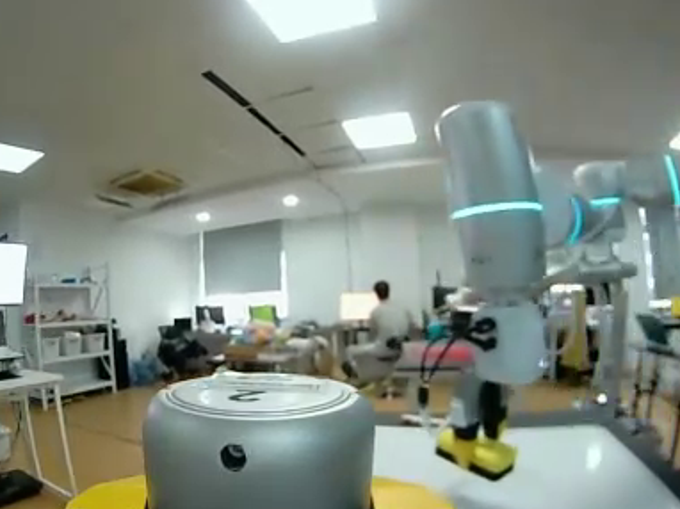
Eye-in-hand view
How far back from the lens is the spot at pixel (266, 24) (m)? 1.78 m
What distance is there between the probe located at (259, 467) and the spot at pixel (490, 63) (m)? 2.93 m
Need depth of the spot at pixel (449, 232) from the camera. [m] 5.18 m
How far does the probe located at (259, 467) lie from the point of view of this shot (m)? 0.06 m
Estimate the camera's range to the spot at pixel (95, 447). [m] 2.13 m
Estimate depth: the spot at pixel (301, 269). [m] 5.41 m
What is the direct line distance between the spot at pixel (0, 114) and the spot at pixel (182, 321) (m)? 4.24 m
